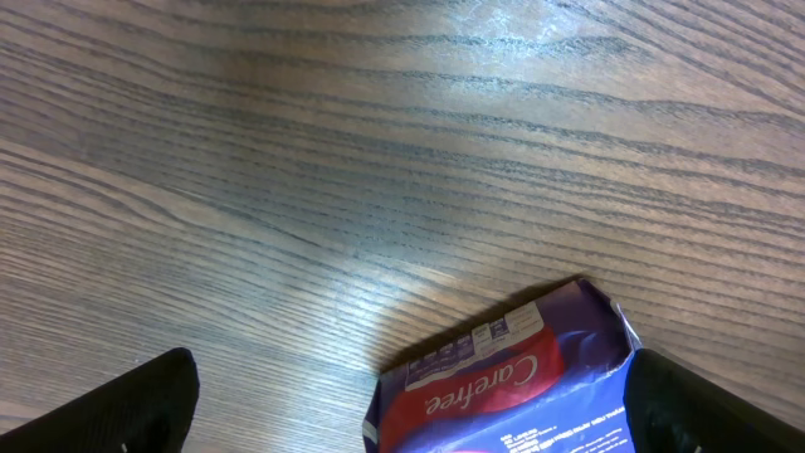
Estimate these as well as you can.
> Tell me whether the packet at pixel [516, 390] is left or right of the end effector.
right
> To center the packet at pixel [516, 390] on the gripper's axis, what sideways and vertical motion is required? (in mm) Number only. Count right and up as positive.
(46, -60)
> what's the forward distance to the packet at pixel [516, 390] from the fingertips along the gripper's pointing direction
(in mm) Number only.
49
